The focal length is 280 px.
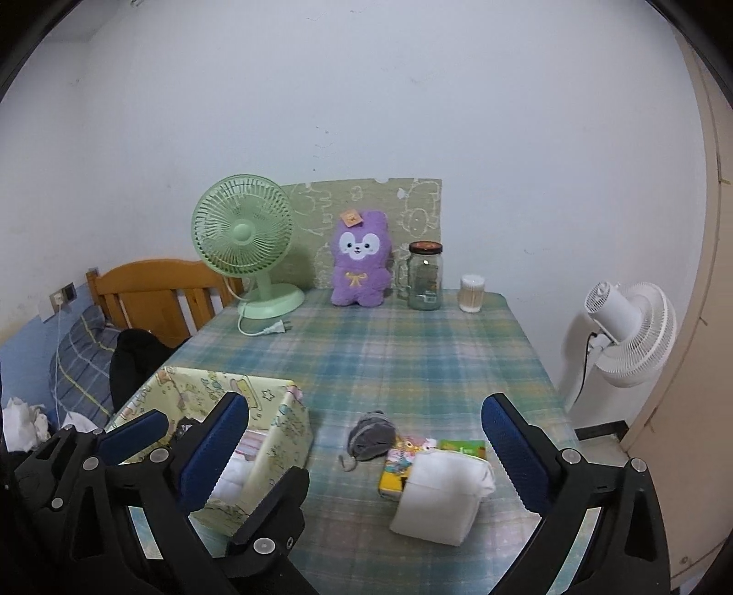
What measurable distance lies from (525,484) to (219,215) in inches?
22.95

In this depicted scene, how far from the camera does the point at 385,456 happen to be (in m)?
0.30

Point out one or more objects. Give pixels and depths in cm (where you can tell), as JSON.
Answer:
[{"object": "green packet", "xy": [463, 446]}, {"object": "yellow packet", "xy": [395, 474], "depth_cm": 25.0}, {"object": "yellow box", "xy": [280, 426], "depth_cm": 23.1}, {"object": "plaid table", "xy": [390, 348], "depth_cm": 49.6}]

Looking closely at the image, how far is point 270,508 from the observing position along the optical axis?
3.03 inches

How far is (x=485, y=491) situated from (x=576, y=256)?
69.8cm

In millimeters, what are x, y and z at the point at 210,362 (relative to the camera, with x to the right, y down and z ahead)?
(-290, 89, 474)

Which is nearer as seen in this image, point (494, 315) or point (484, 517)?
point (484, 517)

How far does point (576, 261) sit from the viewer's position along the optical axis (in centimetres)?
60.8

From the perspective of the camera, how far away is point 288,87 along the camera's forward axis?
513 millimetres

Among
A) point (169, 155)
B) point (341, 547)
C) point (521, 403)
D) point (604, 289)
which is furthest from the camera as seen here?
point (169, 155)

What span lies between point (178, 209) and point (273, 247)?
0.46 meters

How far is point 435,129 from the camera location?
533mm

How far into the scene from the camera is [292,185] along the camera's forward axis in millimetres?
641

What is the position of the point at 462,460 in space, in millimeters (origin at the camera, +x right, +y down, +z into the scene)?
(84, 124, 209)

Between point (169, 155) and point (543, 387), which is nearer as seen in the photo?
point (543, 387)

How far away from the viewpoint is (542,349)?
0.74 m

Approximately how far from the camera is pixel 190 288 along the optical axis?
794 mm

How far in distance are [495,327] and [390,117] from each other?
52.3 centimetres
